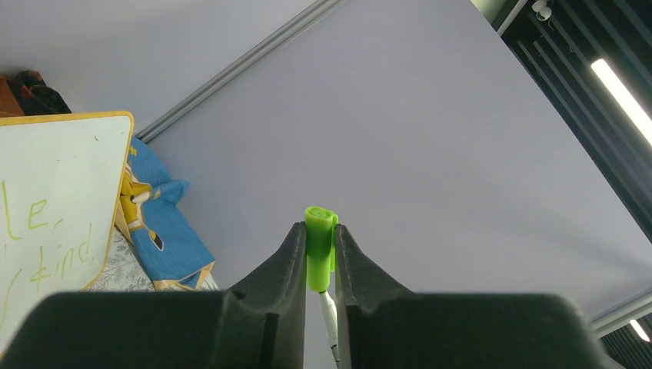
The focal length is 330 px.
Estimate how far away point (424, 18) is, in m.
0.834
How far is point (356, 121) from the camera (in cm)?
86.2
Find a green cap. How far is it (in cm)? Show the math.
Pixel: (320, 217)
Edges: (321, 207), (321, 290)
Apparent span = 290 - 207 = 83 px
Real span ≈ 3.8 cm
Distance = focal length * real span / apparent span = 330 * 3.8 / 83 = 15.1 cm
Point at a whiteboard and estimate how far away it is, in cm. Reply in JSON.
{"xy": [61, 150], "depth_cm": 35.3}
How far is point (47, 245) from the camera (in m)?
0.379
